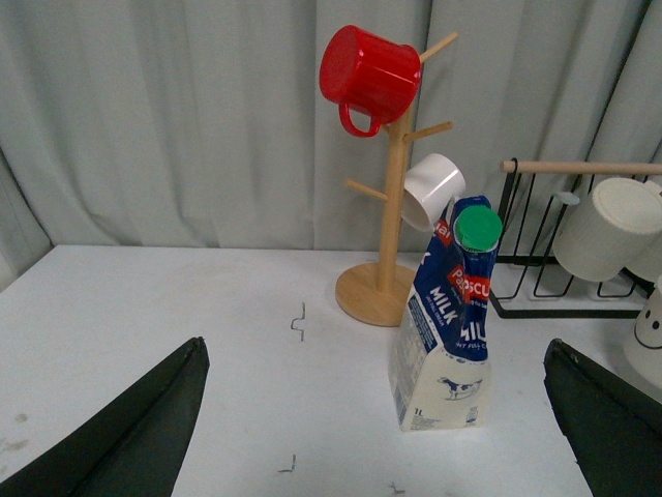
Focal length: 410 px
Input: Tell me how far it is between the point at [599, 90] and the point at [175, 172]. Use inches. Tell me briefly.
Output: The 3D distance between the point at [599, 90] and the point at [175, 172] comes to 21.4 in.
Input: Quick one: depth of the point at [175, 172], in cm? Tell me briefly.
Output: Along the camera's viewing axis, the point at [175, 172] is 55.9 cm out.
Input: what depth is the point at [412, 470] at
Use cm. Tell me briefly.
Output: Seen from the camera, the point at [412, 470] lies at a depth of 34.2 cm.
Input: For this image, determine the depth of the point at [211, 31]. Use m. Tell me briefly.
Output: The distance from the camera to the point at [211, 31] is 0.448 m.
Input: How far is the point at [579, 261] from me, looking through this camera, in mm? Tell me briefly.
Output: The range from the camera to the point at [579, 261] is 468 mm.
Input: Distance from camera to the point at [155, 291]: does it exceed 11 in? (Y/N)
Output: Y
